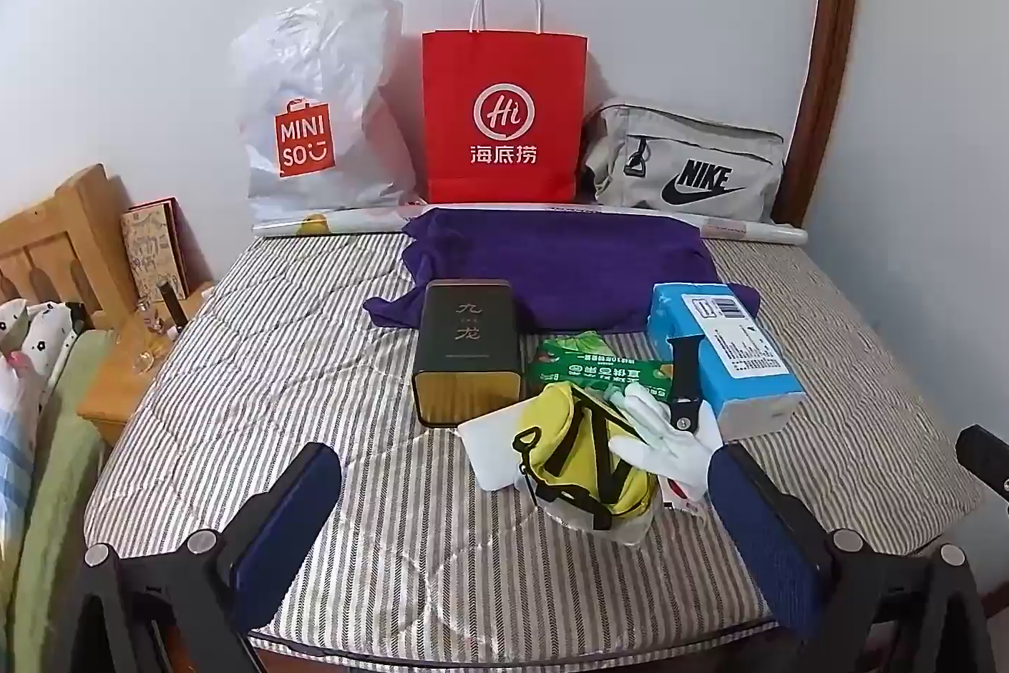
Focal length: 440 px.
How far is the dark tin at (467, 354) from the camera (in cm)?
32.4
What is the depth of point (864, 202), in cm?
60.9
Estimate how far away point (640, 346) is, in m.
0.436
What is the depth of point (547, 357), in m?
0.375
